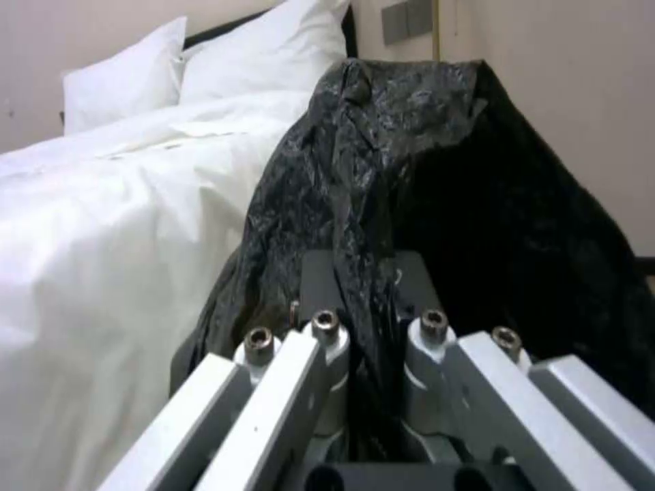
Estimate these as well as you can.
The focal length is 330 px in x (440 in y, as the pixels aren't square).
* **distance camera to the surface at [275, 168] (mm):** 159
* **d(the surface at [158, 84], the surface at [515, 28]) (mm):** 1312
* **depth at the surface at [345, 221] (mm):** 130
